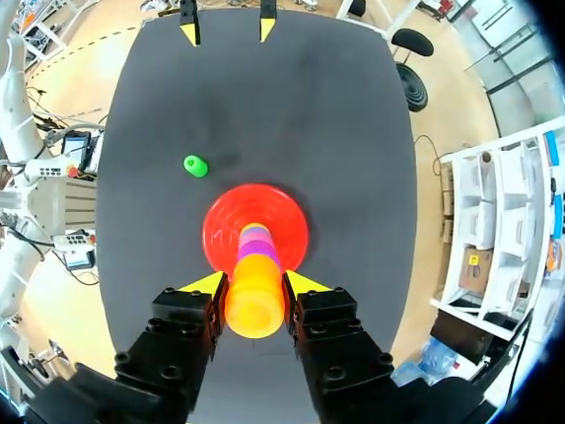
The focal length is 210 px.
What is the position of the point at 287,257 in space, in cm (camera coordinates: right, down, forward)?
(0.8, 7.2, 32.2)

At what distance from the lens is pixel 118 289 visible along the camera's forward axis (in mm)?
309

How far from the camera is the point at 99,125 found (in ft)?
1.576

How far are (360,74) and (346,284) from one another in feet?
1.414

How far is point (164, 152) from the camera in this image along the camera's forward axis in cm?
31.9

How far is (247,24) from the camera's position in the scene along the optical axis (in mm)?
328

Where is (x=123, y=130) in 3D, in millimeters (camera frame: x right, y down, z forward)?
(-317, -161, 306)

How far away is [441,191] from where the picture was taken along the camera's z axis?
1.186 m

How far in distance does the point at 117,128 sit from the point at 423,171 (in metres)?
1.572

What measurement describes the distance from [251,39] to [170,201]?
1.239ft

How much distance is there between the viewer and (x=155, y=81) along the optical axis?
31.0 centimetres

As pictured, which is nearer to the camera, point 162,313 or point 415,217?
point 162,313

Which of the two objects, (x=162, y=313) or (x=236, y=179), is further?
(x=236, y=179)

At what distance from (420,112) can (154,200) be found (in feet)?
5.473

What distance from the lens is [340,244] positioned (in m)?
0.356

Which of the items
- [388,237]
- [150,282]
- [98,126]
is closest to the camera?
[150,282]

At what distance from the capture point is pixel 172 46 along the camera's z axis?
309 millimetres

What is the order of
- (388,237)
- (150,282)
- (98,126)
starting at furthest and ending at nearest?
(98,126) → (388,237) → (150,282)

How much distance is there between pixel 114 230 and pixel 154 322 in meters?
0.365

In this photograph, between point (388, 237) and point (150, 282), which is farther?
point (388, 237)

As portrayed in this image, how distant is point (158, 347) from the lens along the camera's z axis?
52mm

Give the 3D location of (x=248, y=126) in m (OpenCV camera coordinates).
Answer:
(-0.056, -0.147, 0.336)

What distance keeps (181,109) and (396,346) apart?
6.129ft
